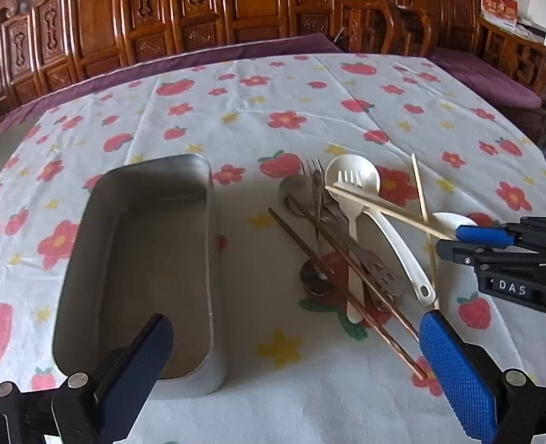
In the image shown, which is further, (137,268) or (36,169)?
(36,169)

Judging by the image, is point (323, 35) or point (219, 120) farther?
point (323, 35)

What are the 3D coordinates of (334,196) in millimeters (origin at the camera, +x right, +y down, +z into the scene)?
(61, -25, 298)

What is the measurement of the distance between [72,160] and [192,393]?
1.348ft

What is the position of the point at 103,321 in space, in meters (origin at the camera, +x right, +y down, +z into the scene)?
(-0.149, 0.085, 0.227)

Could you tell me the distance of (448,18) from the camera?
3.551 feet

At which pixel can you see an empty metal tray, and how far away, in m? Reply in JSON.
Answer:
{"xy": [148, 268], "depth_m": 0.263}

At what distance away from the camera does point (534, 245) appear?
178 millimetres

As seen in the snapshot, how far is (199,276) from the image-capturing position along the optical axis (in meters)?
0.26

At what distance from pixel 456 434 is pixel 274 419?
0.436 ft

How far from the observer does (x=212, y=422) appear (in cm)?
17.4

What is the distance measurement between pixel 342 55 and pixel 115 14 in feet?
3.41

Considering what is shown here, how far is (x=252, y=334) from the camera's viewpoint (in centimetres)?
21.9

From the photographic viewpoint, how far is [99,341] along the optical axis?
0.701 feet

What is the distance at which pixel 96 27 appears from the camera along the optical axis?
97.1 centimetres

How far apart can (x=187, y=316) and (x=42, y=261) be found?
0.664 ft

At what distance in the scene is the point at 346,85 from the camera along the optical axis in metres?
0.51

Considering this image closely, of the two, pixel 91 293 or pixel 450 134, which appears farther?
pixel 450 134
